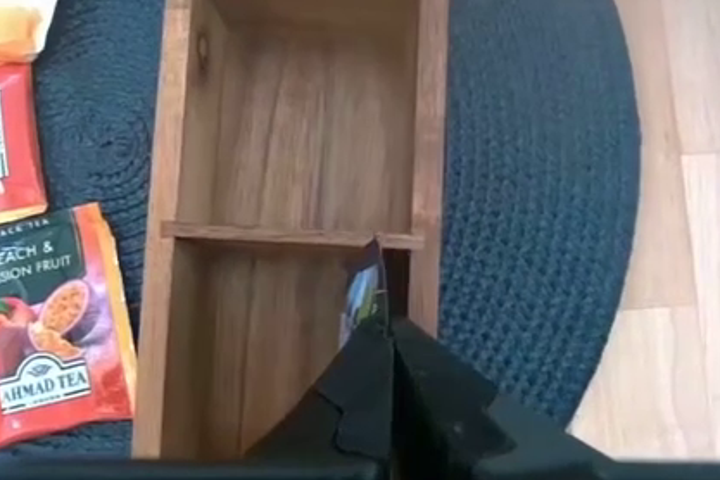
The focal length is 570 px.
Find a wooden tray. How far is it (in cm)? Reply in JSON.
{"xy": [301, 126], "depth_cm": 19.6}
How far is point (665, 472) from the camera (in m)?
0.036
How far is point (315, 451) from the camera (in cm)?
6.1
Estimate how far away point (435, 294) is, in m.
0.142
